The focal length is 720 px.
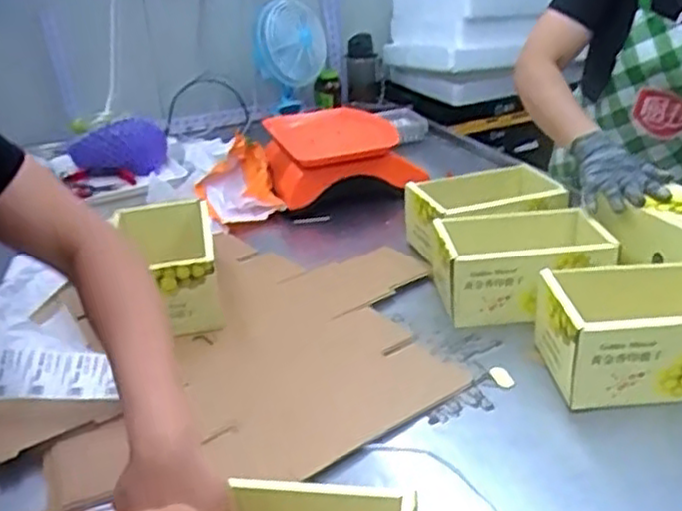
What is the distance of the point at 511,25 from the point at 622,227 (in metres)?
0.897

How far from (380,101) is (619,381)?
1.180 m

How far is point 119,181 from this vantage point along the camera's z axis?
4.282 feet

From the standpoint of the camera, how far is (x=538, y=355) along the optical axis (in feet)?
3.001

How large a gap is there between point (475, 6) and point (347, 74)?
0.355m

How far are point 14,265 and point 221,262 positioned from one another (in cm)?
30.9

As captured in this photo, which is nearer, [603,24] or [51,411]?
[51,411]

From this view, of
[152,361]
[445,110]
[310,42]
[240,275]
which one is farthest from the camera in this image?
[445,110]

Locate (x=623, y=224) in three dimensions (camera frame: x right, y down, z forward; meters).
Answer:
(0.381, -0.042, 0.969)

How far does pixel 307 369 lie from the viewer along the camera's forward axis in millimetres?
919

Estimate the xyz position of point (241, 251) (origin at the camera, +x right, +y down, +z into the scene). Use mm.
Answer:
(-169, -8, 1217)

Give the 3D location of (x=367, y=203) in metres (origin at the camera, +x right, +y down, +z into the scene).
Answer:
(0.050, -0.097, 1.337)

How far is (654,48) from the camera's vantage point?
3.741 ft

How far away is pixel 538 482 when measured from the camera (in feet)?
2.424

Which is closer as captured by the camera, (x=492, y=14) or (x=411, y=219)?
(x=411, y=219)

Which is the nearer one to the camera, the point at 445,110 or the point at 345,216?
the point at 345,216

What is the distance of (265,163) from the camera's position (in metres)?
1.402

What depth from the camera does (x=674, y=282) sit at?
2.887 ft

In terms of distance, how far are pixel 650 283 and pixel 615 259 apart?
6.6cm

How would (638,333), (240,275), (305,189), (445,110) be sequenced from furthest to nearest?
(445,110) → (305,189) → (240,275) → (638,333)

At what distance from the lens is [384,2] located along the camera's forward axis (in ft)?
6.199

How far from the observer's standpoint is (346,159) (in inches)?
51.68

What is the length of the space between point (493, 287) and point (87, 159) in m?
0.851
